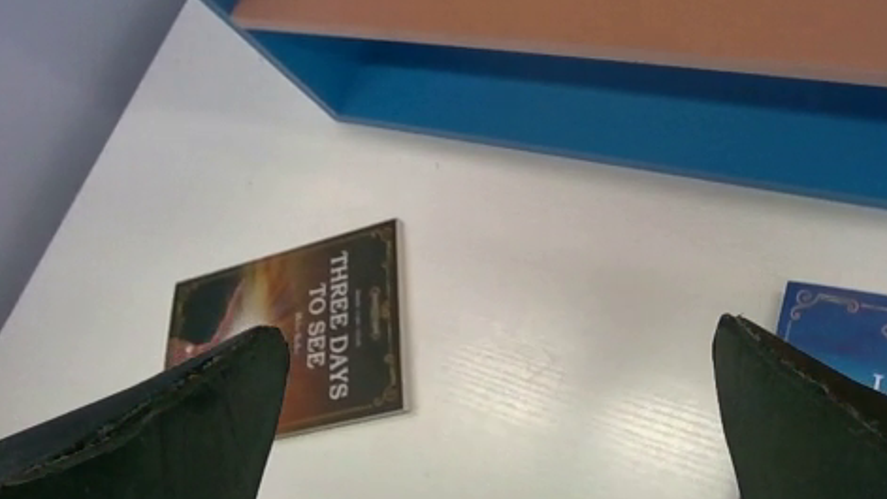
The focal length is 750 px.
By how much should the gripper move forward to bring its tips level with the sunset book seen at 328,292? 239 millimetres.
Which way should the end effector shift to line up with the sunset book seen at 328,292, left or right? Left.
